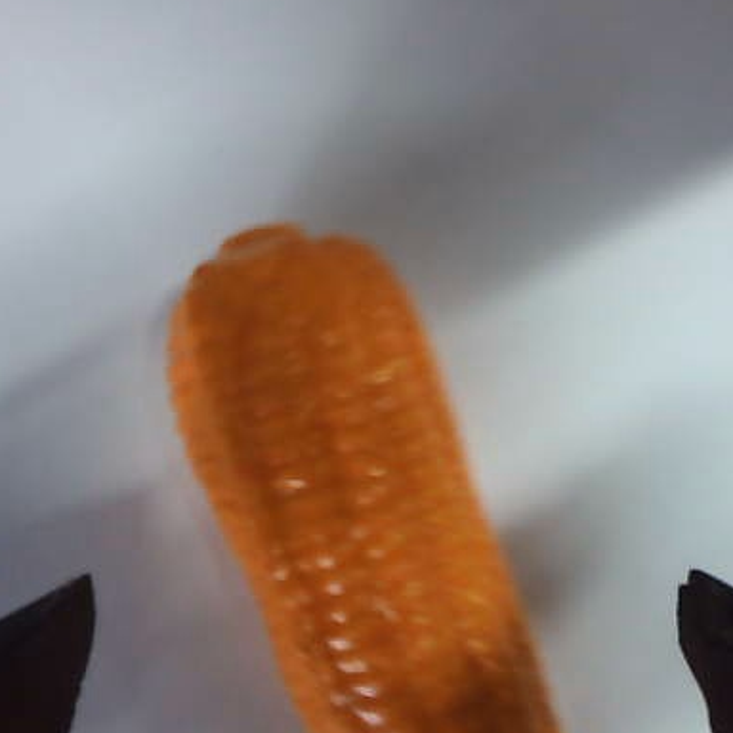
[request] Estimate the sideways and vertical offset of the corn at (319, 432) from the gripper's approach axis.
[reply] left by 1.1 cm, then up by 2.4 cm
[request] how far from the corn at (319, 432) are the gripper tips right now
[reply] 2.9 cm
